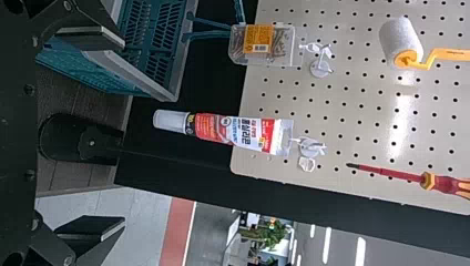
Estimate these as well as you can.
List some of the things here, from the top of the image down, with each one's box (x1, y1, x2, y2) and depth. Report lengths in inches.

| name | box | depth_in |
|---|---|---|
| white pegboard | [231, 0, 470, 215] | 16.6 |
| teal plastic basket | [37, 0, 186, 96] | 19.2 |
| white paint roller | [379, 18, 423, 68] | 12.9 |
| red and white tube | [153, 110, 294, 156] | 13.6 |
| white plastic hook | [299, 137, 326, 158] | 16.6 |
| red screwdriver | [347, 163, 470, 200] | 12.5 |

